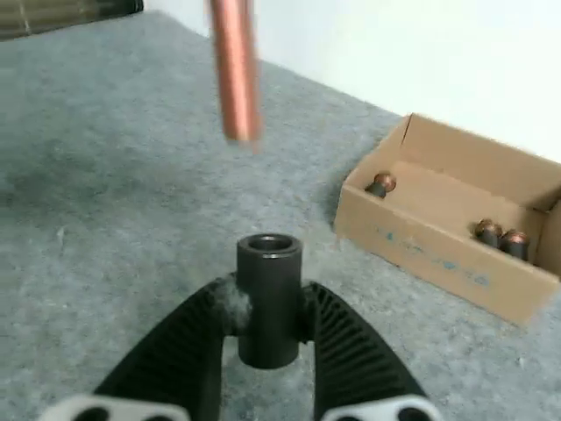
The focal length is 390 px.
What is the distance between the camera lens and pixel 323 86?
0.527 m

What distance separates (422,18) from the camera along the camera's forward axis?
1.384ft

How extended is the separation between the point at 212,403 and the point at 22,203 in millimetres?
303

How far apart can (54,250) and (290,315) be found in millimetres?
242

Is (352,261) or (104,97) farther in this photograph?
(104,97)

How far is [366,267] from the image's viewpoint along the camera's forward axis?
0.299 metres

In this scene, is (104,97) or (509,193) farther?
(104,97)

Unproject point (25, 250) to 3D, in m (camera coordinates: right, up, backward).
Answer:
(-0.188, -0.028, -0.282)

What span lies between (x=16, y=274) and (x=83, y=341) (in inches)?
3.03

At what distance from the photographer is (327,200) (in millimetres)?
353

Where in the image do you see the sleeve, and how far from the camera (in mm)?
(269, 290), 104 mm

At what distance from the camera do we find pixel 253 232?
12.35 inches

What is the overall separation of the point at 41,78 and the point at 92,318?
14.15 inches

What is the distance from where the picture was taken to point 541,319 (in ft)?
0.919

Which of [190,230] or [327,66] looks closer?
[190,230]

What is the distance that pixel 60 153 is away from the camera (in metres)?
0.367

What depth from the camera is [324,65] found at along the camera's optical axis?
0.521m

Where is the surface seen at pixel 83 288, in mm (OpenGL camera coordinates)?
(-137, -51, -263)
